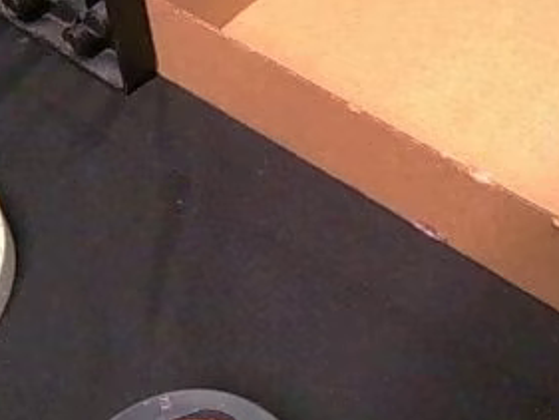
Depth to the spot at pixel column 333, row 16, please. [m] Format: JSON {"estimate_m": 0.304}
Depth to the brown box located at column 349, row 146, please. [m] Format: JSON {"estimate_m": 0.241}
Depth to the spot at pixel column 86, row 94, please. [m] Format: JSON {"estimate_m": 0.284}
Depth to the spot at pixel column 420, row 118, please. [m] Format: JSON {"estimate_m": 0.272}
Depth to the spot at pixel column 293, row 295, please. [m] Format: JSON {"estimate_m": 0.232}
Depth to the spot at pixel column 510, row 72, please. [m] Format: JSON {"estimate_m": 0.285}
